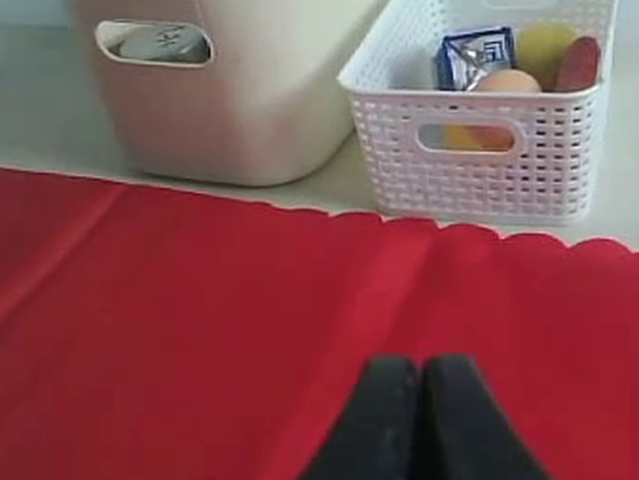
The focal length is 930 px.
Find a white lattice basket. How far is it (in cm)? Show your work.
Location: (541, 181)
Edges: (342, 72), (609, 90)
Size in pixels = sqrt((609 - 342)**2 + (90 - 72)**2) = 268 px
Physical size ~ 14.9 cm
Distance = focal length * physical size / size in pixels = 930 * 14.9 / 268 = 51.7 cm
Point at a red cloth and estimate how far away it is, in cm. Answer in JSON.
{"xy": [78, 380], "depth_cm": 45.9}
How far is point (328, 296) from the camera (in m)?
0.49
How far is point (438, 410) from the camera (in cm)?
9.9
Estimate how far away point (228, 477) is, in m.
0.40
